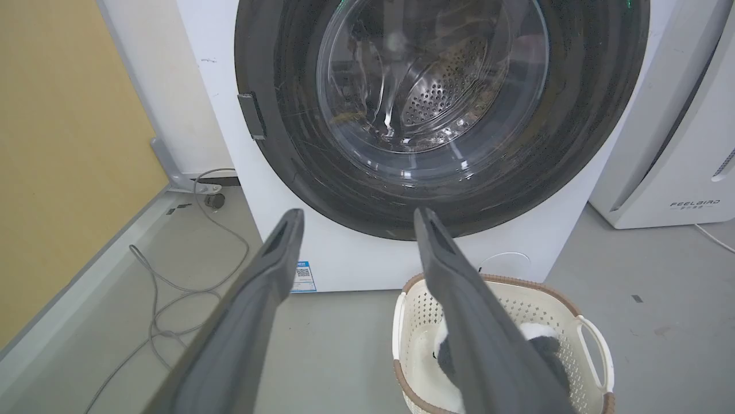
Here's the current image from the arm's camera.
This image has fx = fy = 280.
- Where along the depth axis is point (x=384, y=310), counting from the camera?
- Estimated at 64.2 centimeters.
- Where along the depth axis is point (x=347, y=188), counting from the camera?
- Estimated at 44.9 centimeters.
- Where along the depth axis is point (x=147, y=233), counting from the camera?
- Estimated at 94.7 centimeters.
